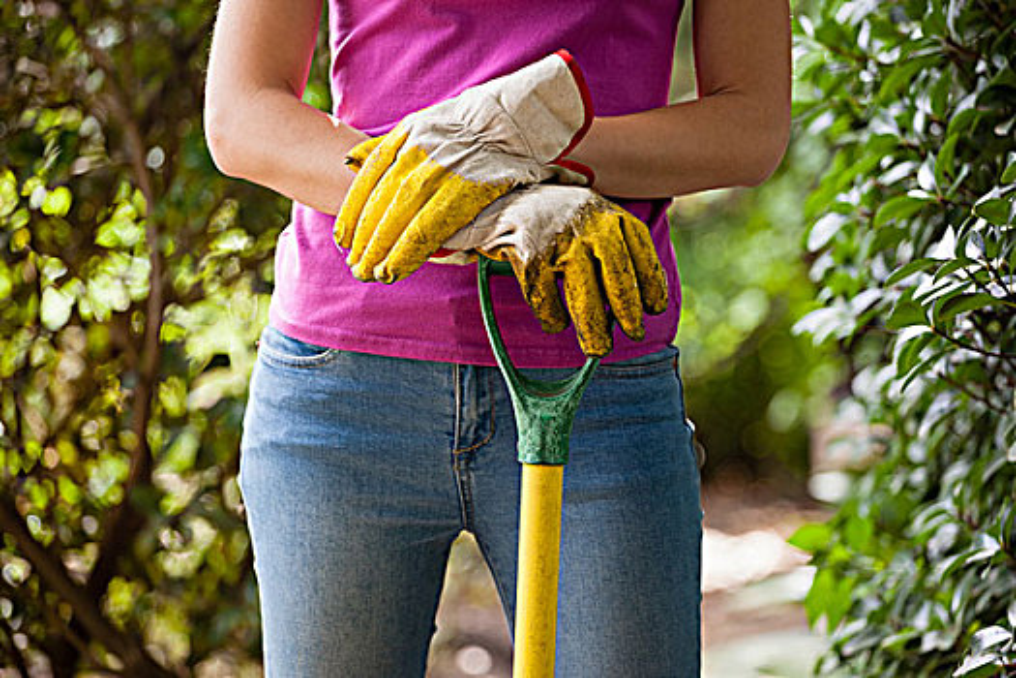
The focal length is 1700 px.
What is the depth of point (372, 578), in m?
1.449
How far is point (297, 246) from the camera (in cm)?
149.4
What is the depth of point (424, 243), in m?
1.256
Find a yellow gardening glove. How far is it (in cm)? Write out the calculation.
Location: (459, 165)
Edges: (341, 246), (581, 80)
Size in pixels = sqrt((581 - 341)^2 + (246 - 80)^2) = 292 px
Actual size: about 22.0 cm
Depth = focal length * actual size / size in pixels = 1700 * 22.0 / 292 = 128.1 cm
